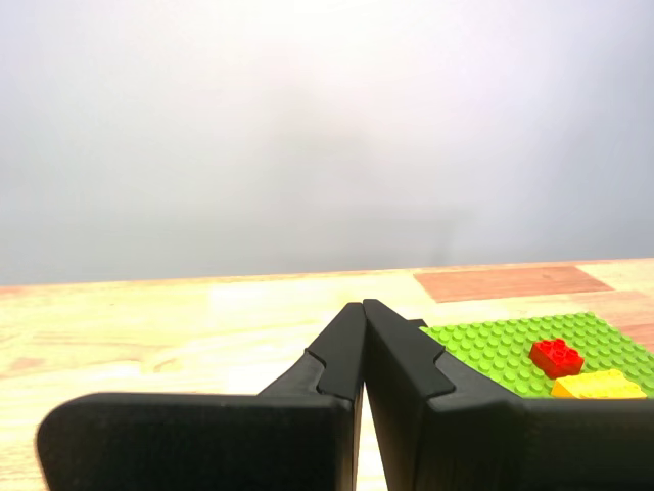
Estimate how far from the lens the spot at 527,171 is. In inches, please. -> 46.0 inches
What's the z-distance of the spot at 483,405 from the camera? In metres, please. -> 0.043 metres
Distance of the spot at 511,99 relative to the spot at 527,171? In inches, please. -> 8.8 inches
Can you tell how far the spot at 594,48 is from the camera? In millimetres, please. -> 1060 millimetres
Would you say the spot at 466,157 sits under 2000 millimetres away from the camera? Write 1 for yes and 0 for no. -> 1
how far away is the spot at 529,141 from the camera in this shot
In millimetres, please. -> 1128 millimetres
